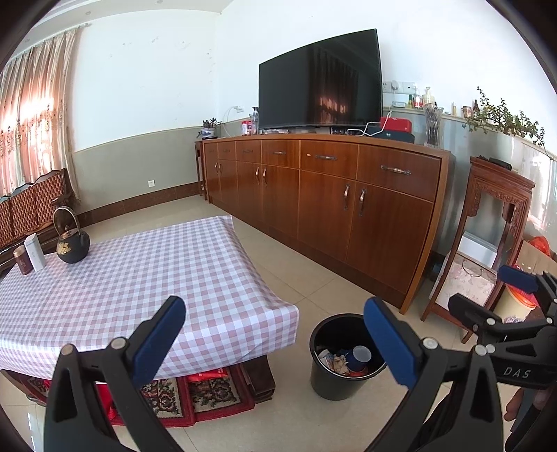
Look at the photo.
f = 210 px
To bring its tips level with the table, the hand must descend 18.8 cm.
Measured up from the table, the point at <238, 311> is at 0.0 cm.
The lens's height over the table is 27.7 cm.
